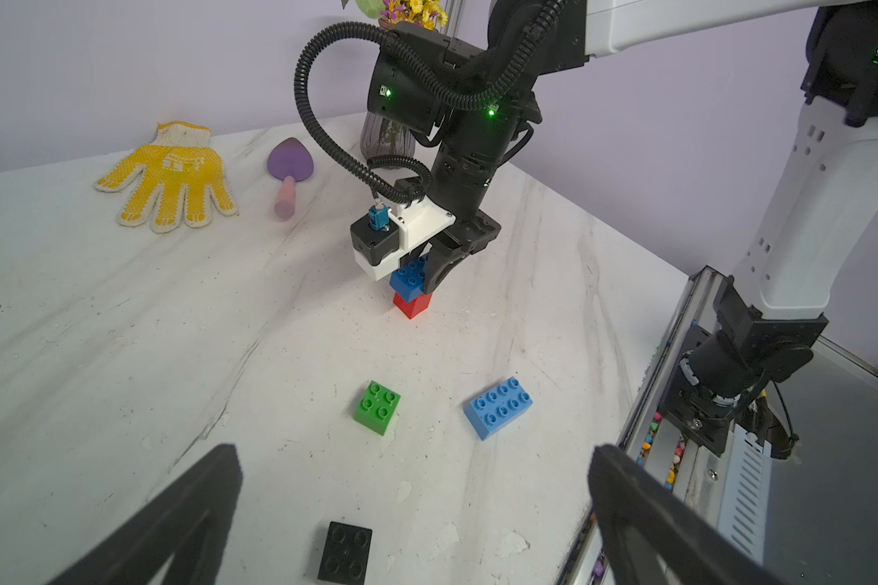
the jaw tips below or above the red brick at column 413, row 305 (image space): below
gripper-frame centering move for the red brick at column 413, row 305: left by 0.9 cm, then down by 14.4 cm
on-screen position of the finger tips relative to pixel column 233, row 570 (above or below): above
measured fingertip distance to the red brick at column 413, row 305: 32.4 cm
